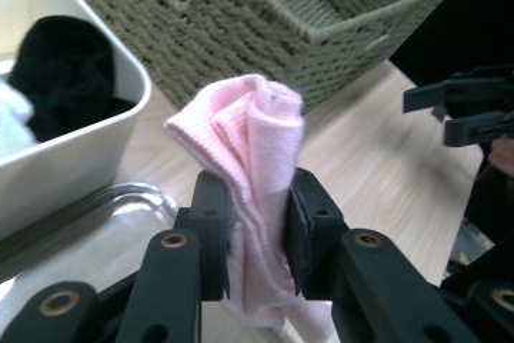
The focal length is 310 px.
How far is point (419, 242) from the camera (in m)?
0.291
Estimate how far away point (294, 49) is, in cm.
16.6
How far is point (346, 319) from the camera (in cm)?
6.8
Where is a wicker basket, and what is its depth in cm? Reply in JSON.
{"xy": [311, 42], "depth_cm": 15.9}
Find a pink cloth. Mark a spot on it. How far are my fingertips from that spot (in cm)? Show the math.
Where the fingertips would meet: at (251, 192), depth: about 11.4 cm
Pink cloth: at (237, 127), depth: about 8.5 cm
Forward = object depth - fingertip depth = 8.5 - 11.4 = -2.9 cm
Right of the fingertips: about -0.6 cm
Down from the fingertips: about -1.9 cm
Total distance = sqrt(forward^2 + right^2 + down^2) = sqrt((-2.9)^2 + (-0.6)^2 + (-1.9)^2) = 3.5 cm
